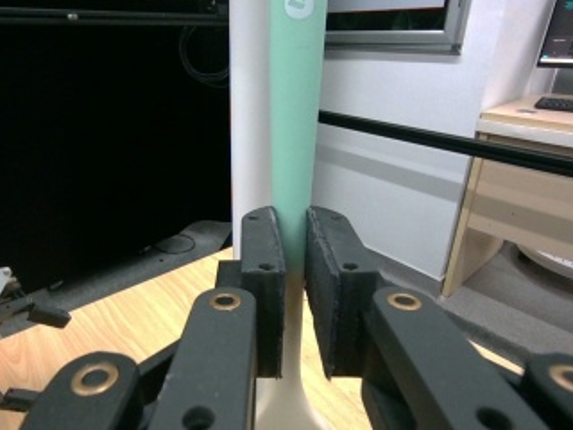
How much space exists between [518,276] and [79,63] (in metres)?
1.91

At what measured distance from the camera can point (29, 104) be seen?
3.733 ft

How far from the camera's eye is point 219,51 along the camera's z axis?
5.075 ft

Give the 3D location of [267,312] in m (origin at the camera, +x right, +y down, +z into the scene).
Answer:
(-0.004, 0.019, 0.077)

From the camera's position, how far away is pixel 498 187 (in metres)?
1.36

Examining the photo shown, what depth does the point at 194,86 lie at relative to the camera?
5.023 ft

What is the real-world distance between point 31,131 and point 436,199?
1424 millimetres

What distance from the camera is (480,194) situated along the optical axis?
140.6 centimetres

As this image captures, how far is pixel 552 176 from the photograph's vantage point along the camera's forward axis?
48.96 inches

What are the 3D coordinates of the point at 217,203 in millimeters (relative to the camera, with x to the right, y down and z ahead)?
(-334, -55, 1854)

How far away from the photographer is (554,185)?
1249 mm

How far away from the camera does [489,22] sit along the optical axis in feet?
3.93

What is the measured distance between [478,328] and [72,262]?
152.2cm

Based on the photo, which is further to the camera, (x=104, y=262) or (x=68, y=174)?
(x=104, y=262)

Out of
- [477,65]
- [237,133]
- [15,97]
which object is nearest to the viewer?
[237,133]

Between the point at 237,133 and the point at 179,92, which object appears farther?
the point at 179,92

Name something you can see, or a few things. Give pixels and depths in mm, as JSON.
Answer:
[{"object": "pole", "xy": [249, 108], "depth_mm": 145}, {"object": "green handle", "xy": [294, 115], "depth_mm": 90}]

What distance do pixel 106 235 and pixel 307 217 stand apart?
1574 mm
